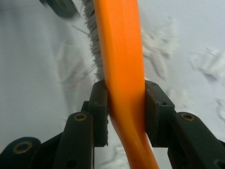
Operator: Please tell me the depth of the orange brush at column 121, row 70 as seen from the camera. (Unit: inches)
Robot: The camera is 3.4 in from the orange brush at column 121, row 70.
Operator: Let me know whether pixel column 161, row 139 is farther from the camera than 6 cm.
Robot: yes
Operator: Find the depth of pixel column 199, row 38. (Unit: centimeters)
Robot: 25.2 cm or so.
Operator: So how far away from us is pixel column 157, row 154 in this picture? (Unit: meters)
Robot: Its depth is about 0.183 m.
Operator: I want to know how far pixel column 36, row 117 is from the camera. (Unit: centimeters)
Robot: The camera is 18.6 cm from pixel column 36, row 117.
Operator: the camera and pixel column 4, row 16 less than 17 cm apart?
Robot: no
